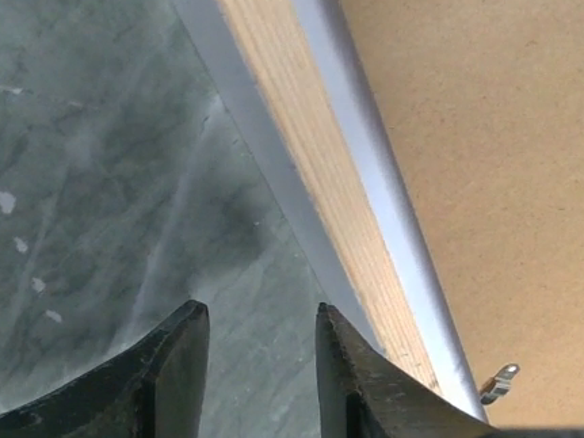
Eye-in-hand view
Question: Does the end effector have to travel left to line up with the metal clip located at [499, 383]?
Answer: No.

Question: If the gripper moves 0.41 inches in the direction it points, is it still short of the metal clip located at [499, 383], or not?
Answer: Yes.

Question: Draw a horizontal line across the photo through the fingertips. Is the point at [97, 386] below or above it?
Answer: Below.

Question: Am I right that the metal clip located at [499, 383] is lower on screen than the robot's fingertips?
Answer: Yes.

